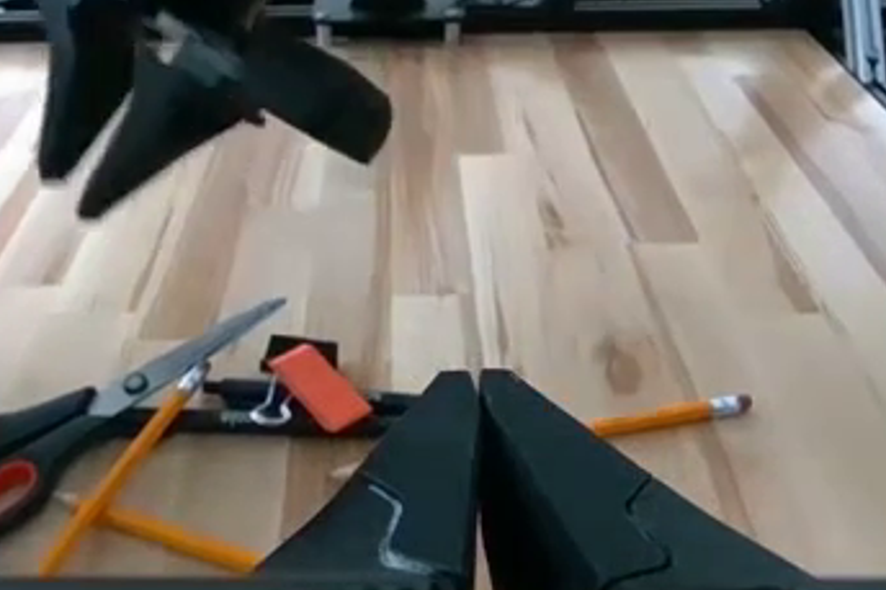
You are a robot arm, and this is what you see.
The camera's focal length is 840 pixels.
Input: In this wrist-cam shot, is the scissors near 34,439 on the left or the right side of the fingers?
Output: left
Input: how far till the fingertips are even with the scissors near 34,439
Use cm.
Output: roughly 20.5 cm
